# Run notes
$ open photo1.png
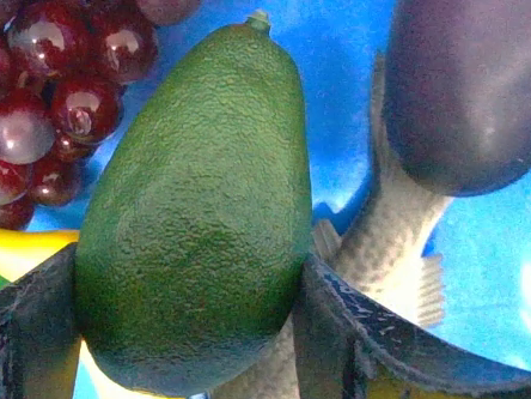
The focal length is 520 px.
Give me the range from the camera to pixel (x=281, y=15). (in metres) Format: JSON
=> {"result_m": 0.165}
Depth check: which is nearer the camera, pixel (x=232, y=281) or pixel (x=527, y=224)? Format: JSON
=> {"result": "pixel (x=232, y=281)"}
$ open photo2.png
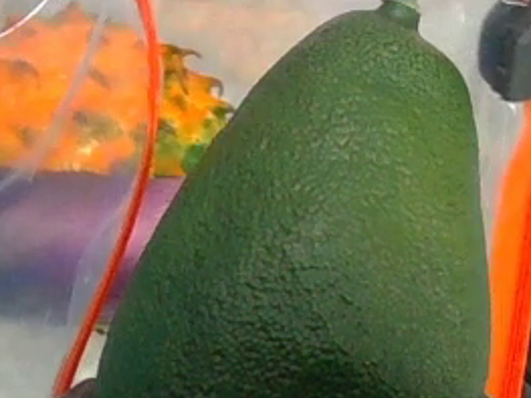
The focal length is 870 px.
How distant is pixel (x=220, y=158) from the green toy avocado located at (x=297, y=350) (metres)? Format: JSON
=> {"result_m": 0.030}
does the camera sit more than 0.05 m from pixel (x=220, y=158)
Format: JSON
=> {"result": true}
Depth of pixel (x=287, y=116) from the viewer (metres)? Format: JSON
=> {"result_m": 0.120}
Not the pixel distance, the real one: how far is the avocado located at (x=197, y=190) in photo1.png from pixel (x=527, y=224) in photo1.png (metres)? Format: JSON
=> {"result_m": 0.129}
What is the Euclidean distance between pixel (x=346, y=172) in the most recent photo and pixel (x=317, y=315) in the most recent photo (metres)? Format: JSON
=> {"result_m": 0.019}
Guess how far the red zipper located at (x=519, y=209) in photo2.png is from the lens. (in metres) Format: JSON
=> {"result_m": 0.171}
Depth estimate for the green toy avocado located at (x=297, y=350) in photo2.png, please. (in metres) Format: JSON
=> {"result_m": 0.110}
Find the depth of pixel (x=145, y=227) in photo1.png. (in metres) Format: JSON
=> {"result_m": 0.110}
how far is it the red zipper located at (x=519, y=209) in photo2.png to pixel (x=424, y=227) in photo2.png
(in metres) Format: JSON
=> {"result_m": 0.062}
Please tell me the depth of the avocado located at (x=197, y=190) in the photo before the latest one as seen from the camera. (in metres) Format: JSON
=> {"result_m": 0.111}
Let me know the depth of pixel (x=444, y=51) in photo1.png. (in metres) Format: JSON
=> {"result_m": 0.130}
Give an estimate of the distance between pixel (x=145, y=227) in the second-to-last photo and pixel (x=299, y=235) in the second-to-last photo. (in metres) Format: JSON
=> {"result_m": 0.037}
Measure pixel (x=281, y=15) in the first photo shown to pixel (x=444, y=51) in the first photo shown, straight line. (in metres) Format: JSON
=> {"result_m": 0.057}
